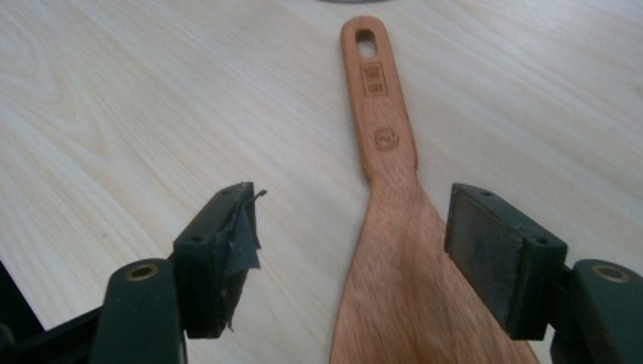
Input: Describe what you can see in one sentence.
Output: A reddish-brown wooden spatula lies on a pale wood-grain surface, between the two dark jaws of your gripper.
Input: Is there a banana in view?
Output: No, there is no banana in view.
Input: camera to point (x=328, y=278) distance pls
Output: Depth: 13.4 centimetres.
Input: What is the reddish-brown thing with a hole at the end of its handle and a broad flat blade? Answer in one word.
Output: Spatula
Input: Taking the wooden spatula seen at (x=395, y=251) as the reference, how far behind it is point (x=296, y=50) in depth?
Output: That's about 5.1 centimetres.
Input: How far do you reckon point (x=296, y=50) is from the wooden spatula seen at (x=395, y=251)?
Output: approx 12.0 centimetres
